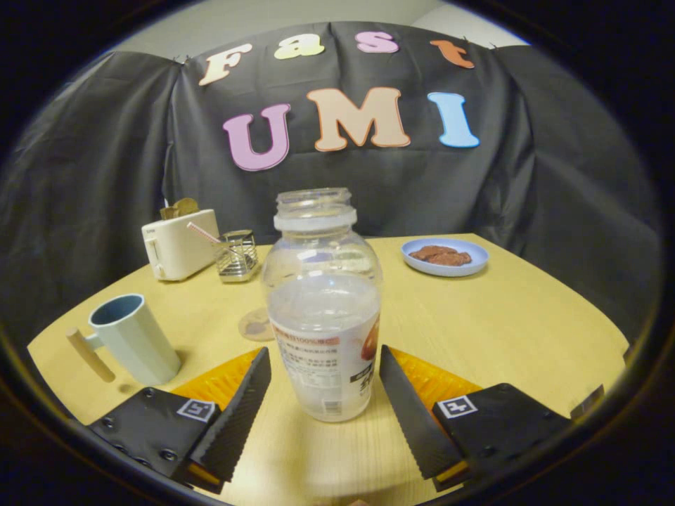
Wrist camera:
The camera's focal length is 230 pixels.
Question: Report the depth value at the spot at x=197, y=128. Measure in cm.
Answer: About 75.4cm.

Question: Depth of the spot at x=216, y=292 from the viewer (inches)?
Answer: About 14.6in.

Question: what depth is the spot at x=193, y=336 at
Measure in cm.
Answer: About 24.6cm.

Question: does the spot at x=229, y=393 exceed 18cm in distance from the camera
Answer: No.

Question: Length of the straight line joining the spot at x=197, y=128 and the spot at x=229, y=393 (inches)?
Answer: About 45.3in.

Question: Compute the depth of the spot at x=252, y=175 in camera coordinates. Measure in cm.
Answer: About 79.7cm.

